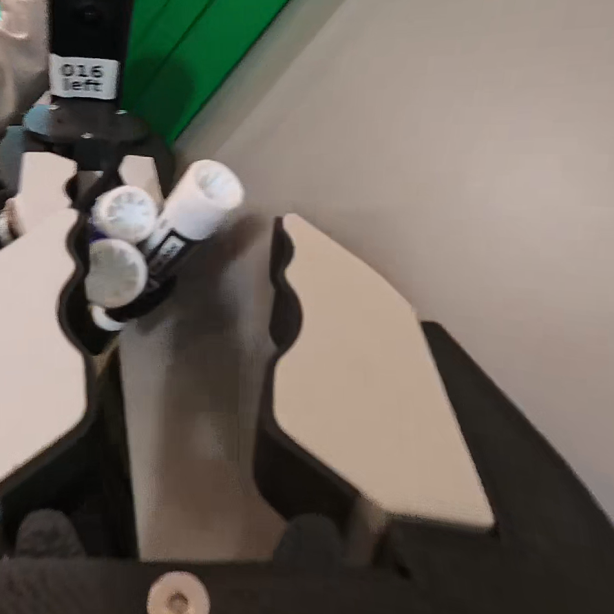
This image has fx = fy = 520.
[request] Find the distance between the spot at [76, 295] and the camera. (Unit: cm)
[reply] 9.4 centimeters.
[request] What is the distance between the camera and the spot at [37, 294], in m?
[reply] 0.088 meters.
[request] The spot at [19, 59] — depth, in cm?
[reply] 94.3 centimeters.
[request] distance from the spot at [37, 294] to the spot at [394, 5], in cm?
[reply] 27.9 centimeters.
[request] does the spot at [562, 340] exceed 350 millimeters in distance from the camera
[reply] No.
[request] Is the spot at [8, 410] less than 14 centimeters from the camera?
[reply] Yes.
